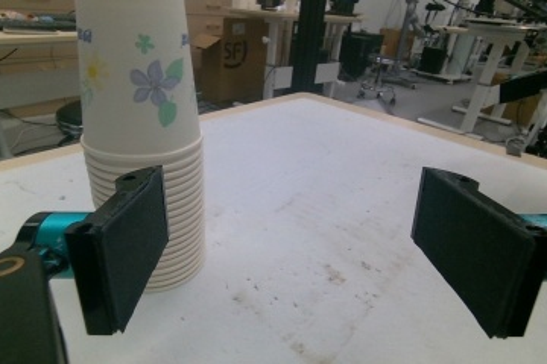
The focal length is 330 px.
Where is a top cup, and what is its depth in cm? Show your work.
Pixel: (137, 78)
Opposite edges: (81, 79), (192, 72)
Span in the image = sqrt((192 - 81)**2 + (79 - 72)**2) = 111 px
True span ~ 5.6 cm
Depth = focal length * true span / span in the image = 330 * 5.6 / 111 = 16.6 cm
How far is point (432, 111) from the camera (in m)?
3.079
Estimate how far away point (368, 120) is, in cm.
60.4
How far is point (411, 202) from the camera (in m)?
0.358
